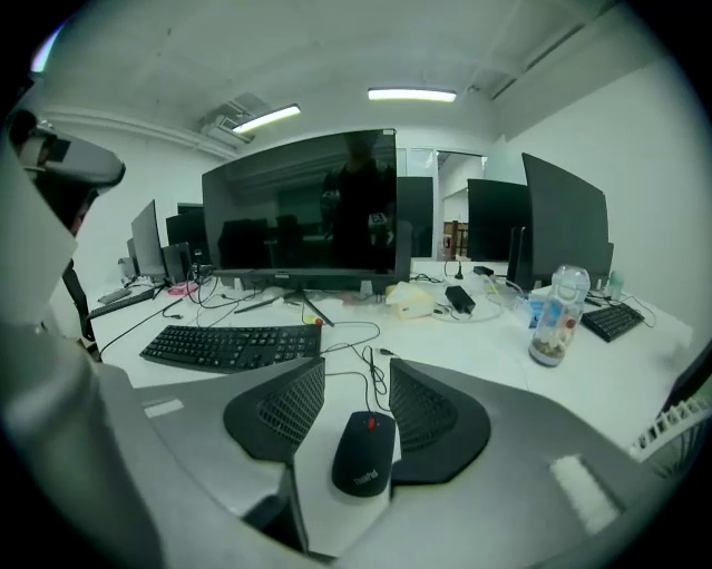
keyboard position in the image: <226, 344>
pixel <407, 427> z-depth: 8.7 cm
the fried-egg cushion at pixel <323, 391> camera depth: not in this picture
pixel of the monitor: <300, 204>
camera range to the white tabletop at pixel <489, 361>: 24.8 cm
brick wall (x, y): no brick wall visible
